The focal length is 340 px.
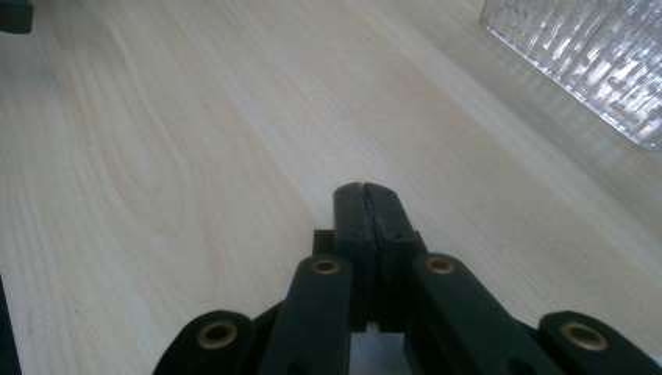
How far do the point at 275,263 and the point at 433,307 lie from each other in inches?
2.96

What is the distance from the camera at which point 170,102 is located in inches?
6.28

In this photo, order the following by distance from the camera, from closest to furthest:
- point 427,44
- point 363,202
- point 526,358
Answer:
point 526,358 < point 363,202 < point 427,44

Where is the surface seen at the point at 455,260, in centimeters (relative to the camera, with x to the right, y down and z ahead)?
(2.6, 1.5, 7.2)

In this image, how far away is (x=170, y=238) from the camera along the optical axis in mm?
131

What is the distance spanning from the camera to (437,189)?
134 mm

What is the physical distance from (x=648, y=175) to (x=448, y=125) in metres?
0.078

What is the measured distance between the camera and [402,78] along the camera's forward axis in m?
0.159

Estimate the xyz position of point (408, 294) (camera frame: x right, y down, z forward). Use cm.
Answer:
(1.7, 2.3, 7.4)

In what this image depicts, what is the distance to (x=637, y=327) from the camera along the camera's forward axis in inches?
4.32

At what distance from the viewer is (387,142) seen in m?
0.144

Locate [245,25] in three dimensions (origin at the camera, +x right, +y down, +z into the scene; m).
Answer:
(-0.045, -0.086, 0.179)

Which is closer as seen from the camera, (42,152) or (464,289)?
(464,289)

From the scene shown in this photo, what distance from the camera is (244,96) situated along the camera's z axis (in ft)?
0.521

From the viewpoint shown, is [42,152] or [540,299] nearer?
[540,299]

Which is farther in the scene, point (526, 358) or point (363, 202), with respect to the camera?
point (363, 202)

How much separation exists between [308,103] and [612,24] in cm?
11.8

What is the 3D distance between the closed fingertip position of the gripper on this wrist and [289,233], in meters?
0.031

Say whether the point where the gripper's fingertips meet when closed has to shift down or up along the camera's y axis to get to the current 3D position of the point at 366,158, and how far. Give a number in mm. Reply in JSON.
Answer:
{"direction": "up", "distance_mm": 18}

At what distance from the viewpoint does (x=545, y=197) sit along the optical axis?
0.427 ft

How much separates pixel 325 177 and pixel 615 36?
118 mm

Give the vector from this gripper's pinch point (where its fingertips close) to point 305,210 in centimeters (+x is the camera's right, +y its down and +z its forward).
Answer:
(-1.9, 0.2, 2.0)

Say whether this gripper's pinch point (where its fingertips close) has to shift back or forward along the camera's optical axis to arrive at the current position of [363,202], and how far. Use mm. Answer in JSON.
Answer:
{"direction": "back", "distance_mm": 19}

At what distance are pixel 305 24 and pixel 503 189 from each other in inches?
4.99

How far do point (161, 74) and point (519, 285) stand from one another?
18.2 centimetres

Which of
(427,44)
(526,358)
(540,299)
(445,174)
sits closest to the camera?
(526,358)

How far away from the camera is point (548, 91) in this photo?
0.151 m
